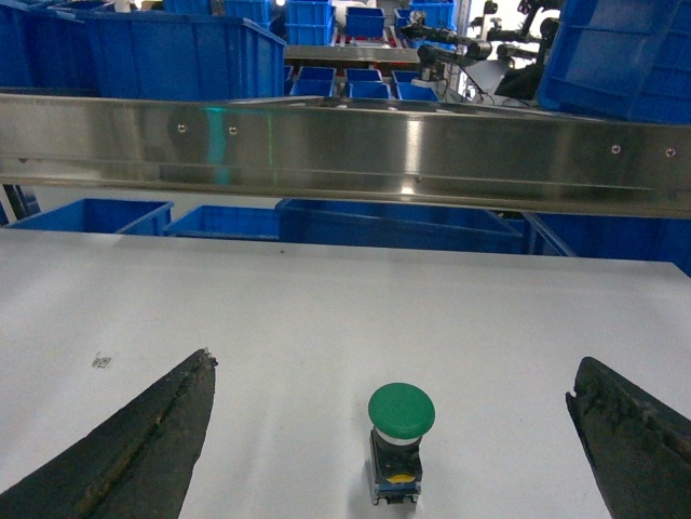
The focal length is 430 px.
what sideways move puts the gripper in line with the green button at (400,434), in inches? Right by 0.6 inches.
